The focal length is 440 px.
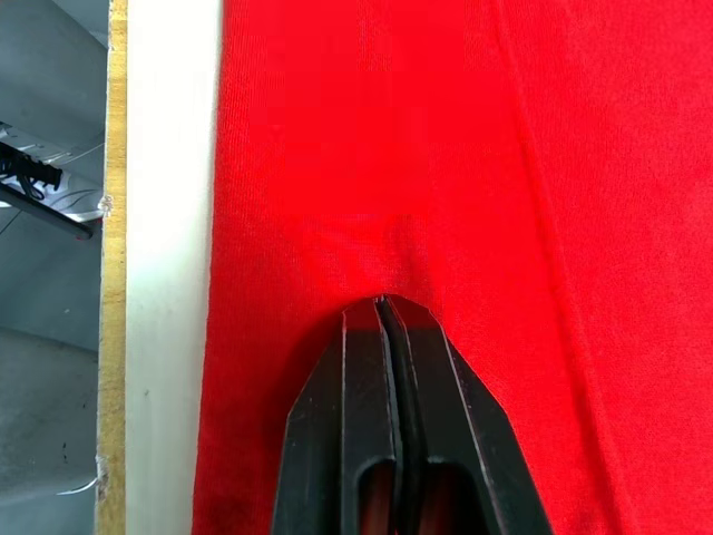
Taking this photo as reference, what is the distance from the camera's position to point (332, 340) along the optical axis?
76mm

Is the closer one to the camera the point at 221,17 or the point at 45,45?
the point at 221,17

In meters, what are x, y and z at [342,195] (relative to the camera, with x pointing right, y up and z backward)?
(-0.003, 0.016, -0.099)

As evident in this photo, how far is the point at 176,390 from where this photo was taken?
8.7 centimetres

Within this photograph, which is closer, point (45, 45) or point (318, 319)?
point (318, 319)

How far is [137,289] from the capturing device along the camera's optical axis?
92 millimetres

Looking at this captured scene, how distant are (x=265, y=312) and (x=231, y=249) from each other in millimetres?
15

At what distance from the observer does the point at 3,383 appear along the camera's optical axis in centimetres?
19.3

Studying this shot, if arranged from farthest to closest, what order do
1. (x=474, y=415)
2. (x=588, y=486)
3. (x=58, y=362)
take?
(x=58, y=362) → (x=588, y=486) → (x=474, y=415)

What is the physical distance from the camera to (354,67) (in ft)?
0.35

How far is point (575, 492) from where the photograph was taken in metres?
0.09

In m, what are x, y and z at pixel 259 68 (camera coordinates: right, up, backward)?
(-0.024, 0.048, -0.103)

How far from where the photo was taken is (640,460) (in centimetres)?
9.0

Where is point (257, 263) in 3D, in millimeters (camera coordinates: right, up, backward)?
(-21, 1, -92)

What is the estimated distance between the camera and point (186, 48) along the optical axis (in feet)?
0.34

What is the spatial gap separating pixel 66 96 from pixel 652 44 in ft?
1.08

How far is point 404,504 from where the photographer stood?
0.190 feet

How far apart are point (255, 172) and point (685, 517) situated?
114mm

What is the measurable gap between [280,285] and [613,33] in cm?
11.1

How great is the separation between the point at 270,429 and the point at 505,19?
0.380 ft

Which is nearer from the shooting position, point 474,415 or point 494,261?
point 474,415

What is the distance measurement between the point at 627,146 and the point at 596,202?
0.02 metres

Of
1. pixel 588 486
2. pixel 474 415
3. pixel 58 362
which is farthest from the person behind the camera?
pixel 58 362
